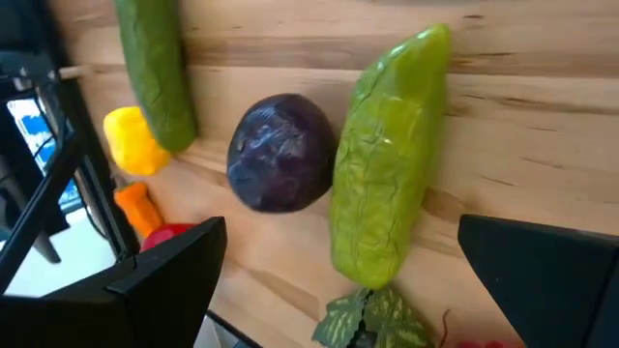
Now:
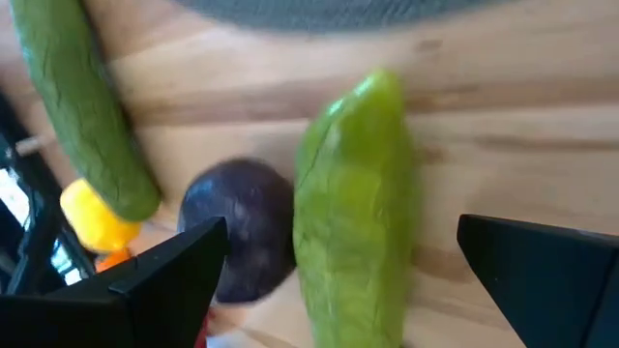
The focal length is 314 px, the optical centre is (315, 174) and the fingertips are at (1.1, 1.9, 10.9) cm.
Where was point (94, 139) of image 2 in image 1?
[156, 65]
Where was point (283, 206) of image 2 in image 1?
[327, 139]
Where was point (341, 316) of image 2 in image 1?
[362, 227]
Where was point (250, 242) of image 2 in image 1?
[299, 158]
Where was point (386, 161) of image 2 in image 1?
[429, 98]
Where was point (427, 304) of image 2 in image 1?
[427, 244]
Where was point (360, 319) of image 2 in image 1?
[378, 230]
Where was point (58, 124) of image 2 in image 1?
[129, 46]
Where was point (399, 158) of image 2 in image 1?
[438, 99]
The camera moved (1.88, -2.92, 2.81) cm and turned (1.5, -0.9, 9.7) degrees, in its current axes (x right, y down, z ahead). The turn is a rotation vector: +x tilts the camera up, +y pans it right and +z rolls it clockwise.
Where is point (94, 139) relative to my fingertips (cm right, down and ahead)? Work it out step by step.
Match in image 1: (156, 65)
Lens distortion: small
Without the rotation = (156, 65) rotated by (-1.5, 0.9, -9.7) degrees = (148, 102)
Disparity in x = 148 − 94 = 54 px
Pixels from centre = 148 − 315 = -167 px
Depth = (focal length × move right − pixels from centre × move ahead) ÷ disparity = (314 × 1.88 − (-167) × 2.81) ÷ 54 = (590.32 − (-469.27)) ÷ 54 = 1059.59 ÷ 54 = 19.6 cm
Right of the camera ≈ -14.0 cm
Down from the camera ≈ -2.2 cm
Offset = (right, down, depth) − fingertips = (-14.0, -2.2, 19.6) − (1.1, 1.9, 10.9) = (-15.1, -4.1, 8.7) cm
If I closed now, would that point be between the fingertips? no
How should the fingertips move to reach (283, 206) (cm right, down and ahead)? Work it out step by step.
Match in image 1: (327, 139)
Lens distortion: small
Without the rotation = (327, 139) rotated by (-1.5, 0.9, -9.7) degrees = (327, 145)
Disparity in y = 145 − 206 = -61 px
Pixels from centre = 145 − 174 = -29 px
Depth = (focal length × move down − pixels from centre × move ahead) ÷ disparity = (314 × (-2.92) − (-29) × 2.81) ÷ (-61) = (-916.88 − (-81.49)) ÷ (-61) = -835.39 ÷ (-61) = 13.7 cm
Right of the camera = (x − centre x) × depth ÷ focal length = (283 − 315) × 13.7 ÷ 314 = -1.4 cm
Down from the camera = (y − centre y) × depth ÷ focal length = (206 − 174) × 13.7 ÷ 314 = 1.4 cm
Offset = (right, down, depth) − fingertips = (-1.4, 1.4, 13.7) − (1.1, 1.9, 10.9) = (-2.5, -0.5, 2.8) cm
If I closed now, would that point be between the fingertips? no
